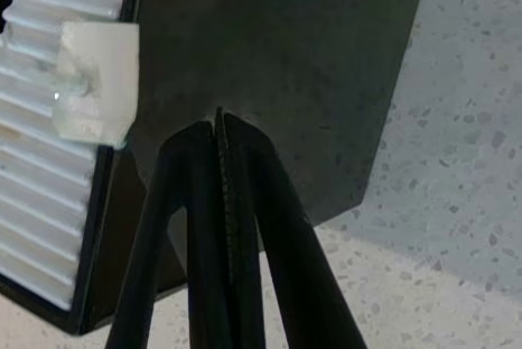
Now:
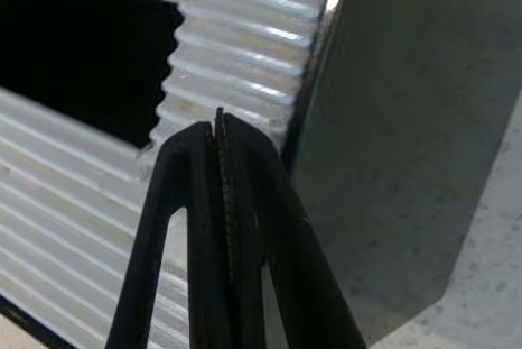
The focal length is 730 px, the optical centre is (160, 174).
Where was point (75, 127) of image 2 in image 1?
out of view
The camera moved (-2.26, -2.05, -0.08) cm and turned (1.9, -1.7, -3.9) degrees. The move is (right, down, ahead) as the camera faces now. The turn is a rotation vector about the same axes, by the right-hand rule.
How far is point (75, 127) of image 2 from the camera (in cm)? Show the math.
In image 1: out of view, so can't triangulate
Depth ≈ 15.6 cm
